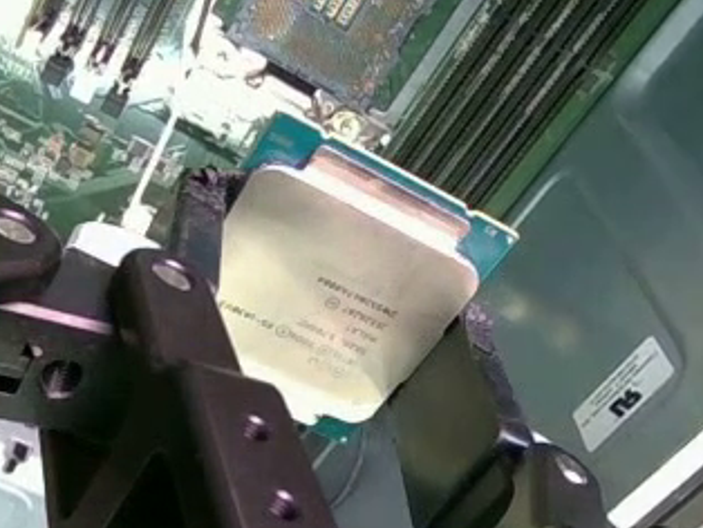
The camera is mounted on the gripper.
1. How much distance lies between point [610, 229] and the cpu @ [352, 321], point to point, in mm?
About 141 millimetres.
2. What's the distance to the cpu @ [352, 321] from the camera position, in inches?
Looks like 5.9 inches.
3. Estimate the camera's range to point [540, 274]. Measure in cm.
Its depth is about 28.9 centimetres.
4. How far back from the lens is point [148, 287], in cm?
Close to 10.6 centimetres.
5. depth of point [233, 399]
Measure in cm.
I'd estimate 8.8 centimetres.
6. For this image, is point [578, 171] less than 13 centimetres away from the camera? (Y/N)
N
